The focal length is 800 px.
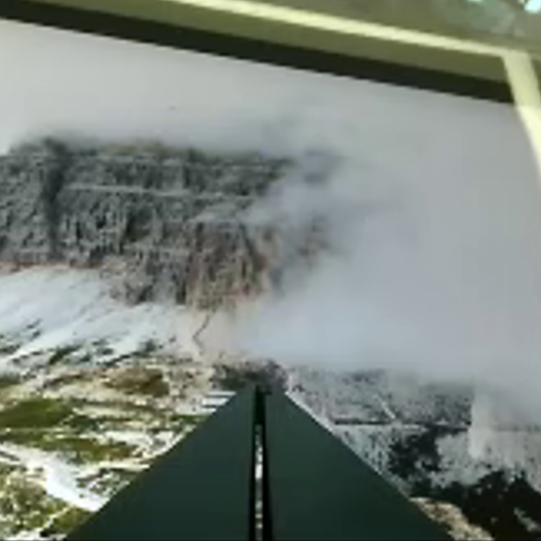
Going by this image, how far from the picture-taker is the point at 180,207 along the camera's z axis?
2.749 ft

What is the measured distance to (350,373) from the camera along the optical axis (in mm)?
755

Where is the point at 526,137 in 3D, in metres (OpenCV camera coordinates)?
(0.329, -0.171, 1.046)

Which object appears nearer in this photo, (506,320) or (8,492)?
(8,492)

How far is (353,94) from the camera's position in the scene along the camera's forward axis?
102.3cm

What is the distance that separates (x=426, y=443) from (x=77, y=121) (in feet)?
1.666

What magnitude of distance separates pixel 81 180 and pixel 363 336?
33.4 centimetres

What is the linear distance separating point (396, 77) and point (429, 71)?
5.8cm

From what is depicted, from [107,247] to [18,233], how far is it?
88 mm

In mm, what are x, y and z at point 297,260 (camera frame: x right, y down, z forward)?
(27, -10, 828)

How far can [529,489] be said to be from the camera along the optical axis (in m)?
0.715

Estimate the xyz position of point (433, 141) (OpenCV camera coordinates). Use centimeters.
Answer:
(20.1, -16.1, 100.0)

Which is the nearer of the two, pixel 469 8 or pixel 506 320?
pixel 506 320

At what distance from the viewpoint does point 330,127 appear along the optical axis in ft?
3.188

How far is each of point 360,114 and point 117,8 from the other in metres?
0.343

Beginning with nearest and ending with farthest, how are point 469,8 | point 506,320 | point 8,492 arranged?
point 8,492, point 506,320, point 469,8

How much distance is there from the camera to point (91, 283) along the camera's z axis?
75.4 centimetres

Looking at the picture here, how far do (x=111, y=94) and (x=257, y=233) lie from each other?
0.255m

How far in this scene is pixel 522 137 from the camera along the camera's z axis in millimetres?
1044

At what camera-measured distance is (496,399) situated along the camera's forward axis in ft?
2.531

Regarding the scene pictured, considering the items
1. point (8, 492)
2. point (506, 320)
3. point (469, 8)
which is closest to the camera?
point (8, 492)

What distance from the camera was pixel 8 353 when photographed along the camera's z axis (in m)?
0.689
